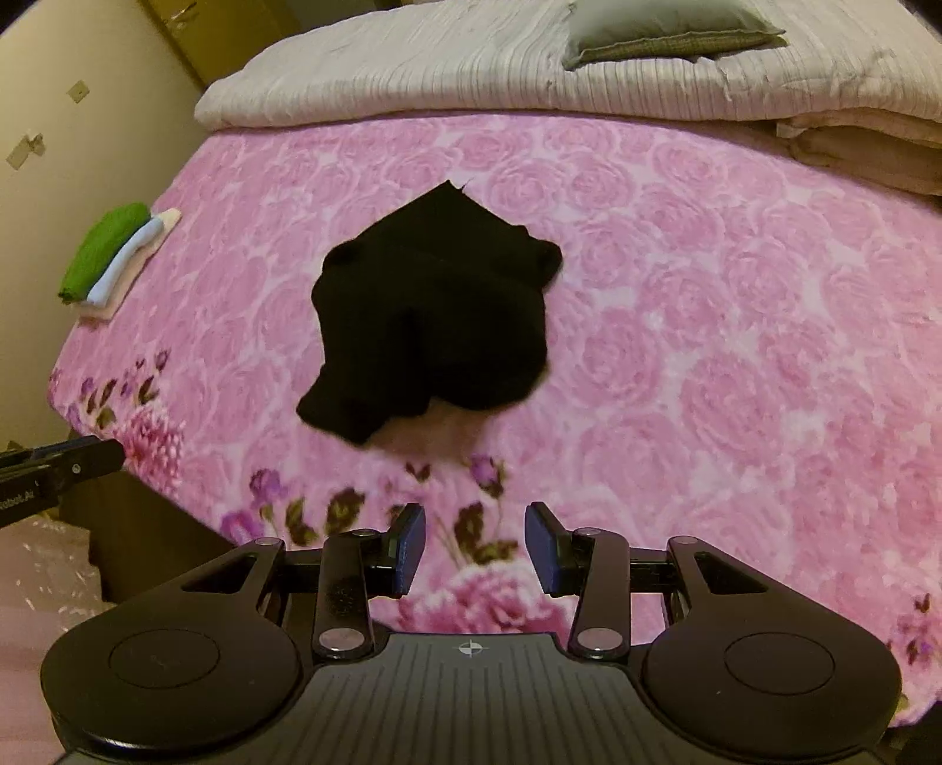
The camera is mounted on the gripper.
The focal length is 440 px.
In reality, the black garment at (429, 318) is 9 in wide.
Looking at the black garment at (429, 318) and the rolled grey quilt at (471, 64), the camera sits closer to the black garment.
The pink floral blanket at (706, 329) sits 18 in from the camera.
